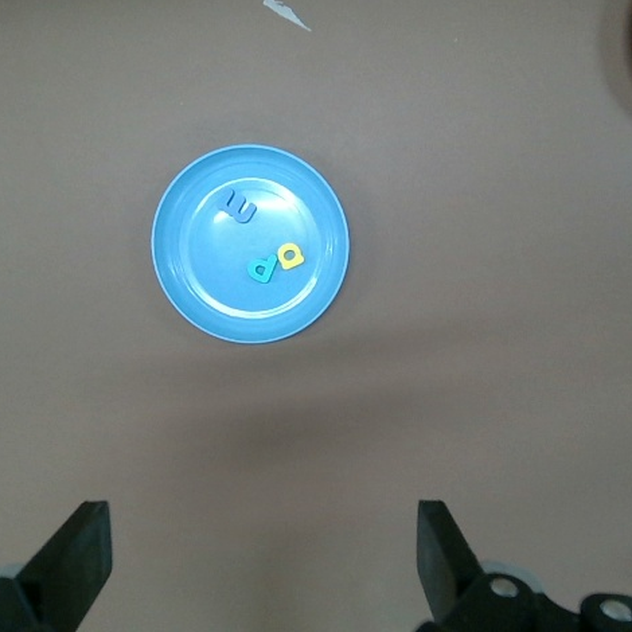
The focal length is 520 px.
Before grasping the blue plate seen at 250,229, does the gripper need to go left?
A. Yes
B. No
A
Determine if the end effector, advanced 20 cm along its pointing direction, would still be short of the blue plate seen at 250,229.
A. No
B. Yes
B
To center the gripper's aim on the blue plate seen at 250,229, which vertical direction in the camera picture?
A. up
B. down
A
